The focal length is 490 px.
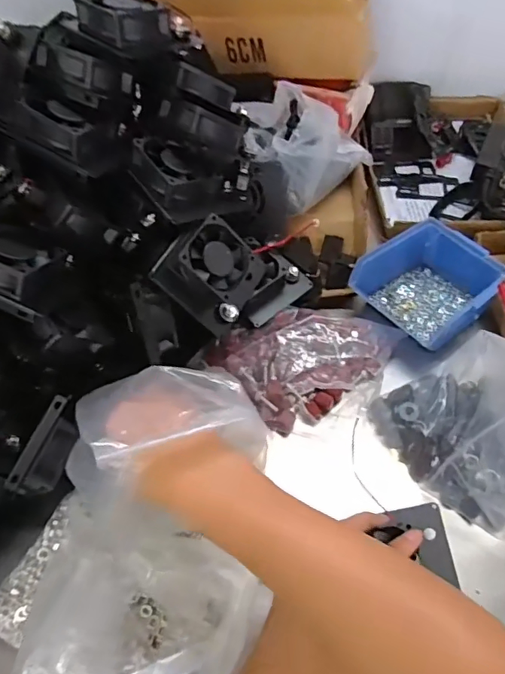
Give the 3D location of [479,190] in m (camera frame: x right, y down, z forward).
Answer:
(0.317, -0.199, 0.652)

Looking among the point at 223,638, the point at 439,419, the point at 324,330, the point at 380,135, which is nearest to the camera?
the point at 223,638

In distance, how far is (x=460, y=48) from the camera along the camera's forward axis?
76.5 centimetres

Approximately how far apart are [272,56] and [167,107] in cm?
24.5

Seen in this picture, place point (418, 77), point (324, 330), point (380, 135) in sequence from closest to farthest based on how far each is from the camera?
1. point (324, 330)
2. point (380, 135)
3. point (418, 77)

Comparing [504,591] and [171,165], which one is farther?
[171,165]

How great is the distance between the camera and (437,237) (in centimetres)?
56.6

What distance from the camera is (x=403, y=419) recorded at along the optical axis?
44.9cm

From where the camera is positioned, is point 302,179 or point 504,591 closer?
point 504,591

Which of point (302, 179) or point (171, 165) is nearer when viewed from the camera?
point (171, 165)

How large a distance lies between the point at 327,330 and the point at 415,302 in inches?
5.20

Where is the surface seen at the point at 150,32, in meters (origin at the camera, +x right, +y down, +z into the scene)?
(-0.083, -0.269, 0.488)

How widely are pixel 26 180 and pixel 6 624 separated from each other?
1.144 feet

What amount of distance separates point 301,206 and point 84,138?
0.724 feet

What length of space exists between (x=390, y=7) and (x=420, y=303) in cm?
52.4

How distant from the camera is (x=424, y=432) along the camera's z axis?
43.8 centimetres

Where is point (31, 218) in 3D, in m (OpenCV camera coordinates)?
(-0.177, -0.095, 0.458)

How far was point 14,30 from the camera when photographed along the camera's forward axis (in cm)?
46.0

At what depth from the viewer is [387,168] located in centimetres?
73.1

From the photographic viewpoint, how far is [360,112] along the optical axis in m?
0.696

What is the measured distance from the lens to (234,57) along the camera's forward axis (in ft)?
2.228

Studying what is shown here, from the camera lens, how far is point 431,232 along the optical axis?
1.844 ft

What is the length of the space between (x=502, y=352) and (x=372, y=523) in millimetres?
181
